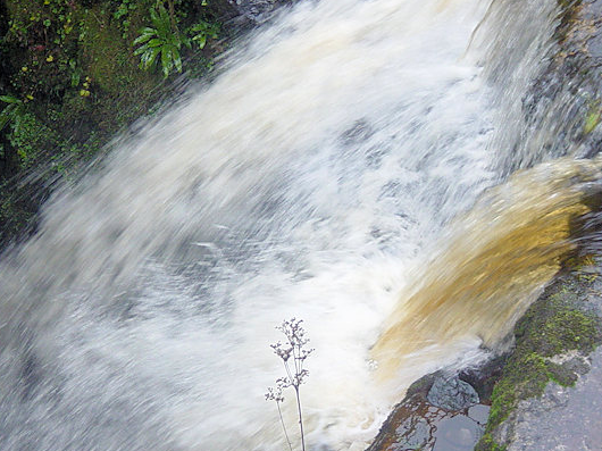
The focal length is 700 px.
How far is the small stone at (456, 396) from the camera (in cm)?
311.5
